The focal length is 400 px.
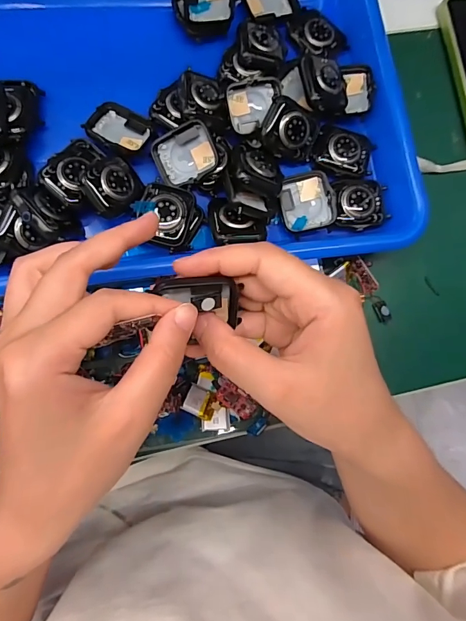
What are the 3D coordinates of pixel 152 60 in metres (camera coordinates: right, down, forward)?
(-0.064, -0.194, 0.291)

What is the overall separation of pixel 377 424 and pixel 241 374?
68mm

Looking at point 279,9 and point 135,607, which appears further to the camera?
point 279,9

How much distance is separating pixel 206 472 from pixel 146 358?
10.47 inches

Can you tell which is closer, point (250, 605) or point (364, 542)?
point (250, 605)

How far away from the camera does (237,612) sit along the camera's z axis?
0.227 meters

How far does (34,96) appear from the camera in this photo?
250mm

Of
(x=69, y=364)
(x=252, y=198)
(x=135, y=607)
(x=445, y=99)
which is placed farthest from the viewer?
(x=445, y=99)

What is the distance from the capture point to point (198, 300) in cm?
18.7

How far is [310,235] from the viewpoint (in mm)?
292

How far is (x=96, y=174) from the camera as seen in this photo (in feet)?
0.783

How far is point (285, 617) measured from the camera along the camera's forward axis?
221mm

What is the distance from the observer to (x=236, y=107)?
279mm

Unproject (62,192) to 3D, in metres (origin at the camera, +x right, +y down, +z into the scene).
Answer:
(-0.110, -0.076, 0.240)

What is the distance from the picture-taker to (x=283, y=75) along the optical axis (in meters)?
0.296

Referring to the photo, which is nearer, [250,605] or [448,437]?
[250,605]

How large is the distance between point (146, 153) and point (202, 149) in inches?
1.52

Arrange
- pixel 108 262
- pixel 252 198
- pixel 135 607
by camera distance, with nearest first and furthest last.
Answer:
1. pixel 108 262
2. pixel 135 607
3. pixel 252 198

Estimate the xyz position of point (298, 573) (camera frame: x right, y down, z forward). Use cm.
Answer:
(3.4, 14.6, 24.6)

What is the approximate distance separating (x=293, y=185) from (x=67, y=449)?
22.9 cm

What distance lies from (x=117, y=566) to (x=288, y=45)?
1.256 feet

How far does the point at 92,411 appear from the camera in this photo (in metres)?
0.158

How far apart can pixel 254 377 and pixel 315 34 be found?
0.274m
